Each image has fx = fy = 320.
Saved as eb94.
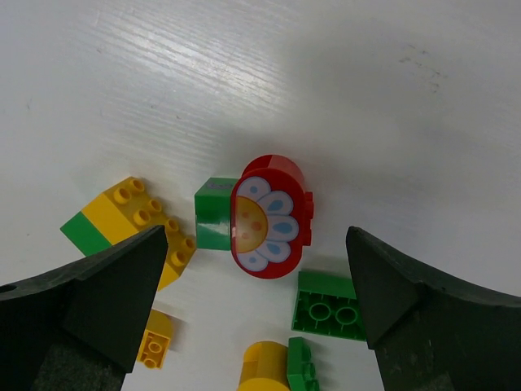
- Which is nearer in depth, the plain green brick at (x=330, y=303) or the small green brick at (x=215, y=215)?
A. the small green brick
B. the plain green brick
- A
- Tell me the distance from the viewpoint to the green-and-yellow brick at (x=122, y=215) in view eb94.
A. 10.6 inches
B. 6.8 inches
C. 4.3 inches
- B
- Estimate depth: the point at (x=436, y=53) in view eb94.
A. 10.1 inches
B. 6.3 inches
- B
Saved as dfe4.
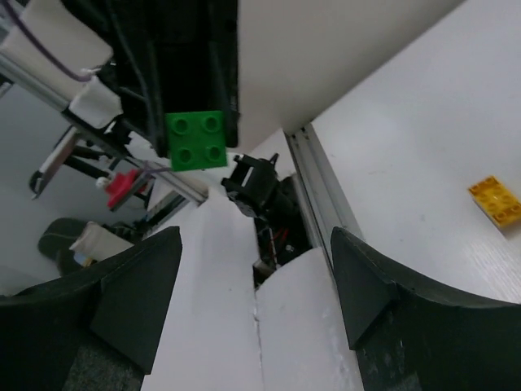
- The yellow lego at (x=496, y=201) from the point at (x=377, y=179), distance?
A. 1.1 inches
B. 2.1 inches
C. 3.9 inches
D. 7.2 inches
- D
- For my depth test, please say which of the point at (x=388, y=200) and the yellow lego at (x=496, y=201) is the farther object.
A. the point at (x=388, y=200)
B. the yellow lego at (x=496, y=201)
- A
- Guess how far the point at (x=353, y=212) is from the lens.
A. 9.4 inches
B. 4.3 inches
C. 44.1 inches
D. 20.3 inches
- D
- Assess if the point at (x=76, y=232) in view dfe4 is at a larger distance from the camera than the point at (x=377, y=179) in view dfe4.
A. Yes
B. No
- A
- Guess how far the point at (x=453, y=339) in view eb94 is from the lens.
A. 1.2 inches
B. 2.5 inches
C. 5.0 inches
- B
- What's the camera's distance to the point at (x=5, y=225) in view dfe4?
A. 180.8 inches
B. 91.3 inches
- B
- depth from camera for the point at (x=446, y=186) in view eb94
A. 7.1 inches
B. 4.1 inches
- A
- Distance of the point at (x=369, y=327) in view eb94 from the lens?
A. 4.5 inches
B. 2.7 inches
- A
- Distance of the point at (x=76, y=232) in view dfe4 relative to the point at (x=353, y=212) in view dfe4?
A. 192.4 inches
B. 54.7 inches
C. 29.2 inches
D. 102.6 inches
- D
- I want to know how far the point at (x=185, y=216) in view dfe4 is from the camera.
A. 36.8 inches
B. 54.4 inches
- A
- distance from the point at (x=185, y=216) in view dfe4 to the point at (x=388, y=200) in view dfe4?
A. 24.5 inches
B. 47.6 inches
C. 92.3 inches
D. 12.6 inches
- A
